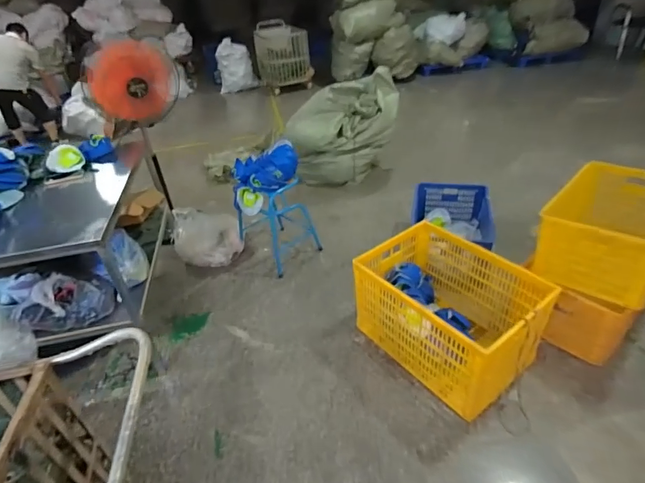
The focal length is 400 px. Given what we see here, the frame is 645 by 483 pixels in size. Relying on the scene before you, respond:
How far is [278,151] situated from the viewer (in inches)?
86.90

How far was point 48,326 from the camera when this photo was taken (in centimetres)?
157.4

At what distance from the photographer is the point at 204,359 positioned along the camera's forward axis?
6.185 feet

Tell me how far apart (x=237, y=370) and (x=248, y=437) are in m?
0.35

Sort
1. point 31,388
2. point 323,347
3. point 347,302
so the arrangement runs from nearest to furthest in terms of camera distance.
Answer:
point 31,388 < point 323,347 < point 347,302

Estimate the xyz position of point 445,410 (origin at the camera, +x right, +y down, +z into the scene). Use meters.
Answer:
(0.476, 0.653, 1.530)

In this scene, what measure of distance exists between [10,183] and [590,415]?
2.60m

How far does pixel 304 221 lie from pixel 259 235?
0.40 m

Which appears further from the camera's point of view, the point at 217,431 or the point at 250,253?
the point at 250,253

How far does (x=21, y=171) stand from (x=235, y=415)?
1465mm

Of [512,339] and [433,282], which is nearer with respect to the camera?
[512,339]

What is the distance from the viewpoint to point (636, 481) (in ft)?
4.38

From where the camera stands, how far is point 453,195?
2.50m

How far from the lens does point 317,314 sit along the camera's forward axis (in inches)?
82.28

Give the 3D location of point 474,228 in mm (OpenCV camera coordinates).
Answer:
(958, -83, 2497)

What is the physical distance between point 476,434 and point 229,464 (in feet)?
3.04

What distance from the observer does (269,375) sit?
1826 mm

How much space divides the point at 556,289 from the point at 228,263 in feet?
5.94

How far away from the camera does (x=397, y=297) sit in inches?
61.21

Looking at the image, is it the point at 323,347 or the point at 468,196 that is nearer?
the point at 323,347

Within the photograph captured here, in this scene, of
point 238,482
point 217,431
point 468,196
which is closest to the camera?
point 238,482

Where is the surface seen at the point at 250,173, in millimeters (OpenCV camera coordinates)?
(-398, -375, 2188)

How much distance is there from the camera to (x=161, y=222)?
2.27m
